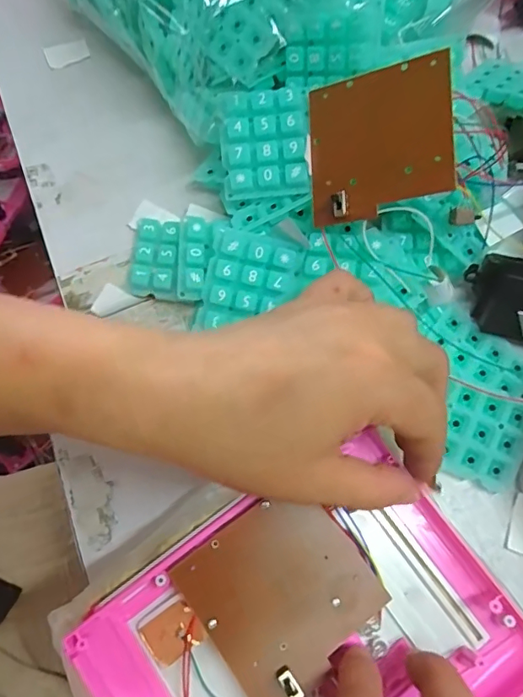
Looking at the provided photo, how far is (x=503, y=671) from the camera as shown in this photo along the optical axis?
0.716 ft

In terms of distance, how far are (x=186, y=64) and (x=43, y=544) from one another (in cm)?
30.7

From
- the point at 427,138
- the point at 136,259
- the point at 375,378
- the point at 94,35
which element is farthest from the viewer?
the point at 94,35

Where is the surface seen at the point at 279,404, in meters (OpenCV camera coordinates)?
(0.006, 0.019, 0.175)

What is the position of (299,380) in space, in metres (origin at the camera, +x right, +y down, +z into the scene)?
(0.013, 0.011, 0.178)

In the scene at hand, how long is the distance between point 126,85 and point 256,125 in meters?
0.131

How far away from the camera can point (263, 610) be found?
8.66 inches

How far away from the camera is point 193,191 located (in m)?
0.321

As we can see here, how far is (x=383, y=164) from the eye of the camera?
0.255 meters

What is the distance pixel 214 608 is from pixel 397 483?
3.76 inches

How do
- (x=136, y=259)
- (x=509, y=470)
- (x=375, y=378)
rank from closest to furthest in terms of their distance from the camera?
(x=375, y=378), (x=509, y=470), (x=136, y=259)

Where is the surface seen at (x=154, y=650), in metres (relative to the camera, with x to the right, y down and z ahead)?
(-0.047, 0.132, 0.221)

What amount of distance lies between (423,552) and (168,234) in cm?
21.7

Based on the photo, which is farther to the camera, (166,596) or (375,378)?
(166,596)

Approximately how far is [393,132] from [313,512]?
18.8 cm

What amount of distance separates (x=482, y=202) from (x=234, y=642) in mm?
256

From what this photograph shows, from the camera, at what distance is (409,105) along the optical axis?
9.77 inches

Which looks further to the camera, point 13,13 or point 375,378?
point 13,13

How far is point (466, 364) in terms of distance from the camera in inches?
11.19

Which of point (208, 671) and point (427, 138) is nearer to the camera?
point (208, 671)

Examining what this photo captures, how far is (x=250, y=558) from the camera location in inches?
8.88

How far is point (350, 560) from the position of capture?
22.7 cm

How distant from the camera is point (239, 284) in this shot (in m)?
0.279
